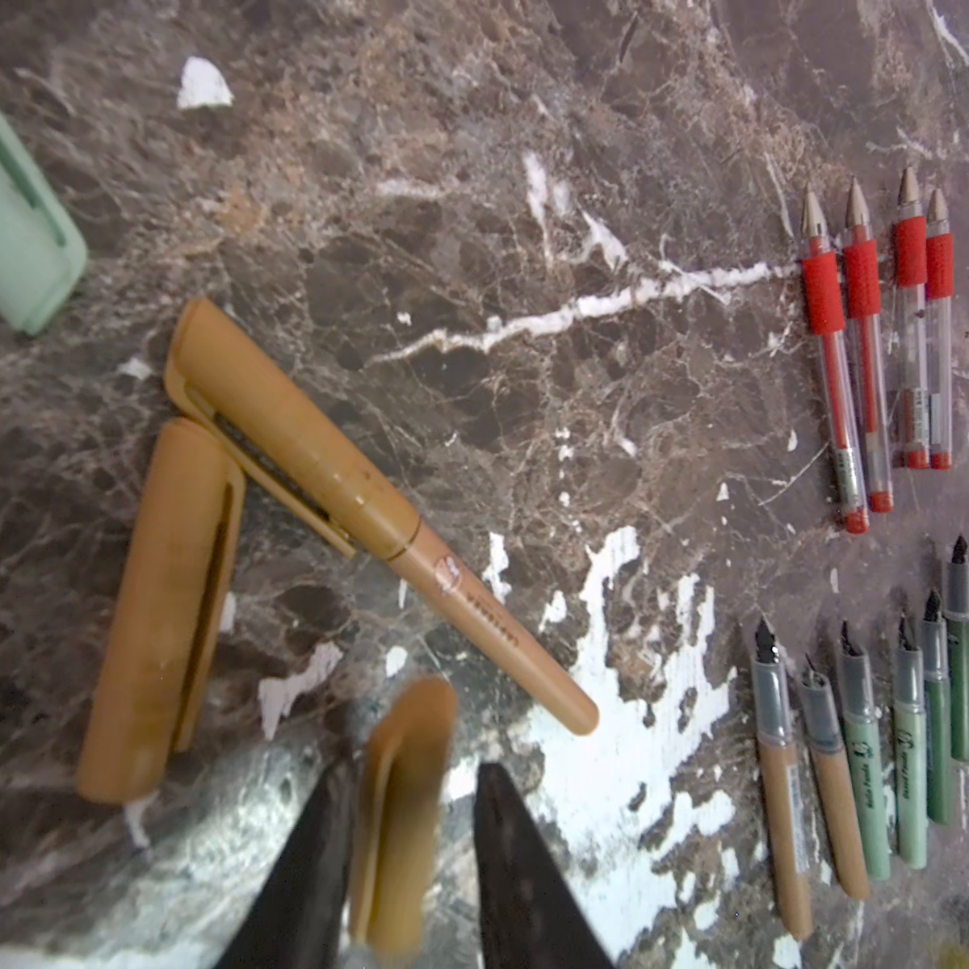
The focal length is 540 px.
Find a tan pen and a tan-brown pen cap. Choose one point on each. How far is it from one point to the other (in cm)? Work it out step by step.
Tan pen: at (230, 388), depth ≈ 9.5 cm
Tan-brown pen cap: at (176, 573), depth ≈ 9.1 cm
Difference in the image plane ≈ 3.1 cm
Depth difference = 9.5 − 9.1 = 0.4 cm
Total distance = √(difference in the image plane² + depth difference²) = √(3.1² + 0.4²) = 3.1 cm
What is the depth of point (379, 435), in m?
0.122
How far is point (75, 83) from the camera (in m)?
0.092
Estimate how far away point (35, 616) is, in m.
0.090
